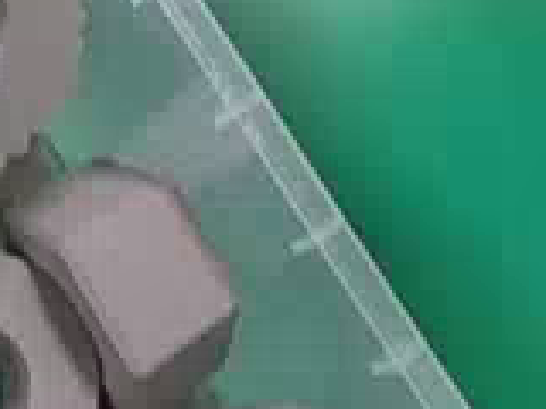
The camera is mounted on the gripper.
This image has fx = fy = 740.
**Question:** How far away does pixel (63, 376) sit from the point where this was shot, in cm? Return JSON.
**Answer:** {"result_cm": 26.8}

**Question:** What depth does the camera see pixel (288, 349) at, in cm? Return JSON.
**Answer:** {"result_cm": 27.9}

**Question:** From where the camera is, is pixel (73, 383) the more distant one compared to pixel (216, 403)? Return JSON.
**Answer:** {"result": false}

